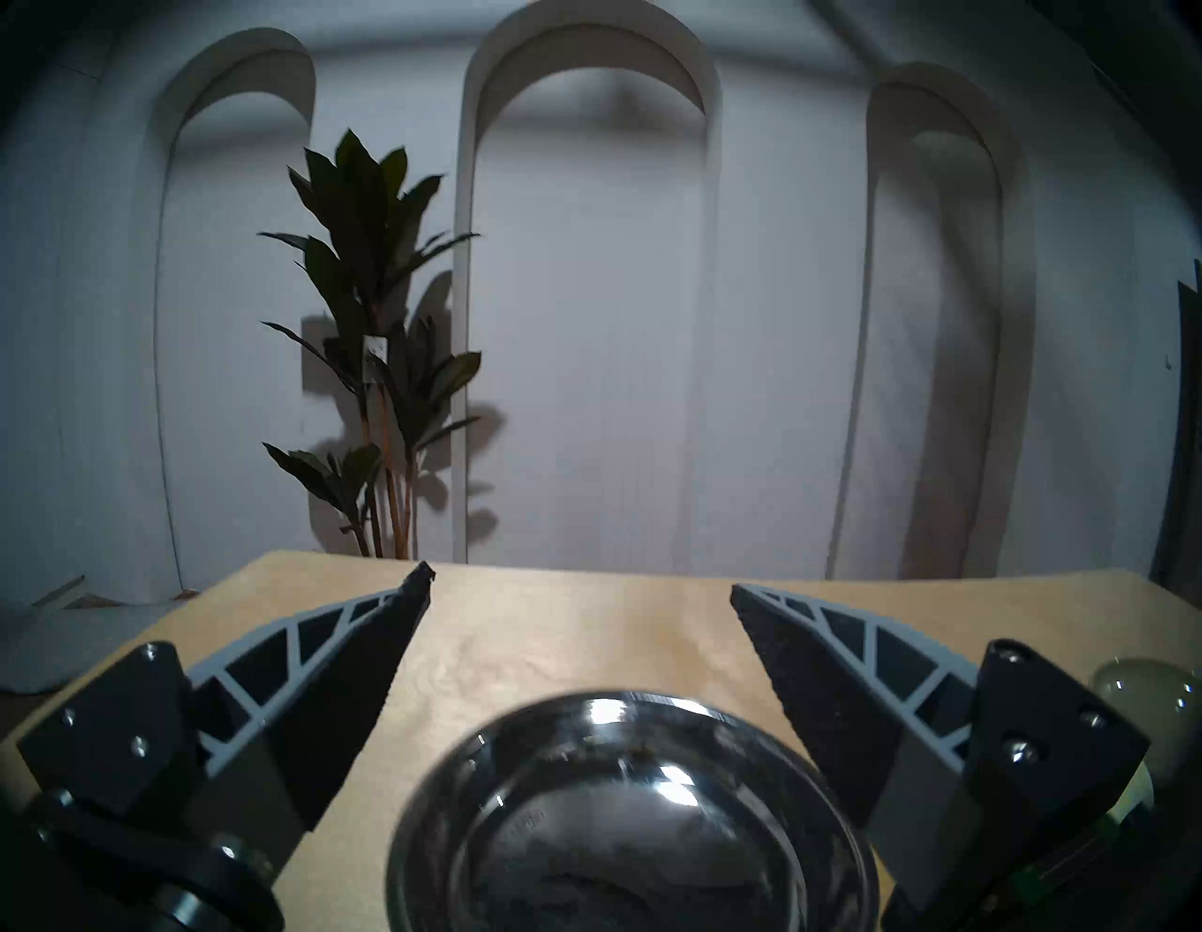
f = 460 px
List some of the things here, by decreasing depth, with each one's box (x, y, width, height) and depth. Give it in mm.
1. green potted plant: [260, 130, 220, 429], 1286 mm
2. green potted plant: [264, 443, 118, 114], 1183 mm
3. shiny metal bowl: [385, 692, 493, 240], 217 mm

